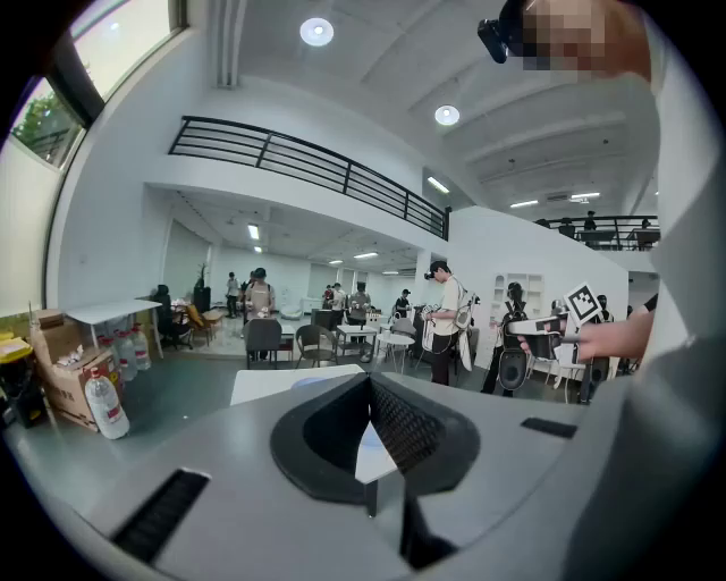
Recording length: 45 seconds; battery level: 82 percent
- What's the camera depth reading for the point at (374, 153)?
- 3.25m.
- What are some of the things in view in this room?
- People, chairs, tables, bottles, cardboard boxes, lights, railings
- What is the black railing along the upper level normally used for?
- Stopping people from falling
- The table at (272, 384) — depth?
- 0.69m.
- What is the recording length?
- 45 seconds
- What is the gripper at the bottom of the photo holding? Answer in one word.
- Nothing
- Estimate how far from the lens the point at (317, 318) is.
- 4.85m.
